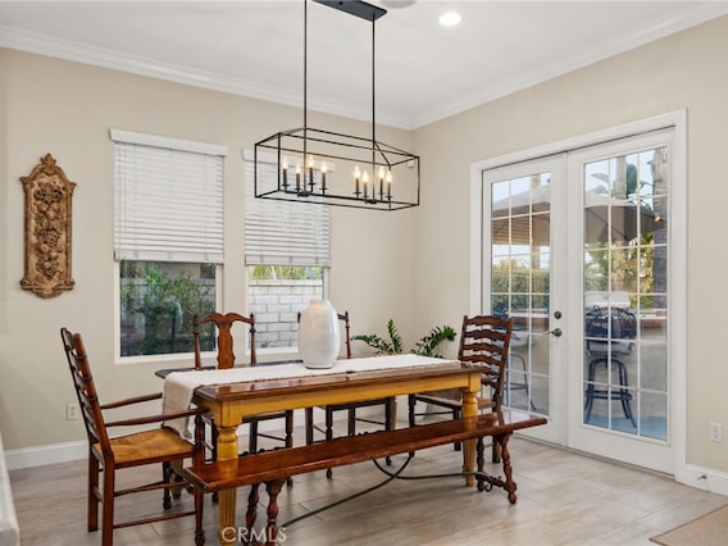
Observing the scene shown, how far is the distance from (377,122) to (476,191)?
1.31m

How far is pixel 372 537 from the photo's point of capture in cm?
292

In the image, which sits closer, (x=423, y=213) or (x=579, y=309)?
(x=579, y=309)

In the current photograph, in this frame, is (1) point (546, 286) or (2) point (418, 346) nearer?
(1) point (546, 286)

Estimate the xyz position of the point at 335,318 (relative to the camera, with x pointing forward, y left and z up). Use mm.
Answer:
(3258, 163, -256)

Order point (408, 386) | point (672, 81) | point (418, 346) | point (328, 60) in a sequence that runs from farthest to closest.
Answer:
point (418, 346) > point (328, 60) > point (672, 81) > point (408, 386)

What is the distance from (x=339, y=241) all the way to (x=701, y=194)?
10.0 ft

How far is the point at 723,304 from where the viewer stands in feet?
11.7

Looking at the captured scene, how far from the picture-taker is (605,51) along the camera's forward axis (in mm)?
4215

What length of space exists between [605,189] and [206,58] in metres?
3.20

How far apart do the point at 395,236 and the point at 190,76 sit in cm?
248

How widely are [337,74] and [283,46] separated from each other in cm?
67

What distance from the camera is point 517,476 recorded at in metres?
3.88

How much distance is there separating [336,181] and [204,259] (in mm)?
1535

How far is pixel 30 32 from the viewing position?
13.1 feet

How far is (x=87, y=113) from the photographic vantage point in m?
4.32

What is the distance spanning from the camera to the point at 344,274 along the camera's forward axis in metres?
5.62

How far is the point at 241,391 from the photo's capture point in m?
2.68

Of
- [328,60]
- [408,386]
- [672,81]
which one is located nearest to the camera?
[408,386]

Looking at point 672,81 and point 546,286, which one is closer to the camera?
point 672,81

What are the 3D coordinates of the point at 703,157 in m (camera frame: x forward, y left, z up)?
(3.67, -2.13, 0.73)

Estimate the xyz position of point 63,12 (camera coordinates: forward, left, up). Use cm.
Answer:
(374, 195, 169)

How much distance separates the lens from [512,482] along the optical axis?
3.37 m
